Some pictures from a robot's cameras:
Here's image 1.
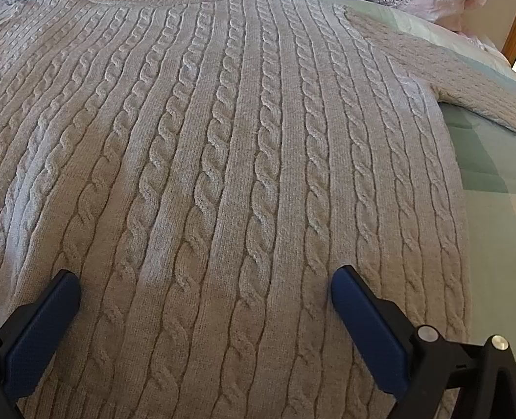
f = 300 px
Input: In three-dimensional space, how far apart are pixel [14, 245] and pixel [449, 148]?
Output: 25.5 cm
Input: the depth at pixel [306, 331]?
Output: 10.8 cm
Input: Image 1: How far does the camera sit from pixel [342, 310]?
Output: 10.7 cm
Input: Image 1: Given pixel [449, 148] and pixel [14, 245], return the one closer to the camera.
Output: pixel [14, 245]
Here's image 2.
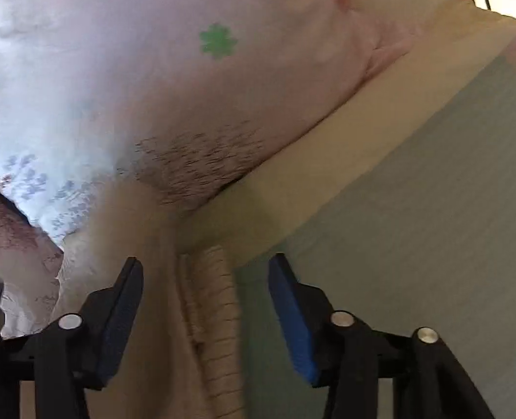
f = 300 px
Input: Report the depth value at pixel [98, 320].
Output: 7.4 cm
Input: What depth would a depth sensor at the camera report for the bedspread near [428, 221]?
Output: 15.9 cm
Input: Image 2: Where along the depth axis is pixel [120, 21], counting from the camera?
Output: 15.0 cm
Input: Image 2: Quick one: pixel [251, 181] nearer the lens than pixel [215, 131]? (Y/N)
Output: N
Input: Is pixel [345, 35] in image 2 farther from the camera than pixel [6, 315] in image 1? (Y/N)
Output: Y
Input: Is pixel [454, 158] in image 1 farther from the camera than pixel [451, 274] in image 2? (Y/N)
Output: Y
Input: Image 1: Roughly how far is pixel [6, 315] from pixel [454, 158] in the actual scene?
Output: 25.9 cm
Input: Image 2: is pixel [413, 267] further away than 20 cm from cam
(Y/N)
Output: N
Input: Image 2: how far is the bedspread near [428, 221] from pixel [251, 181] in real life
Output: 15.1 cm
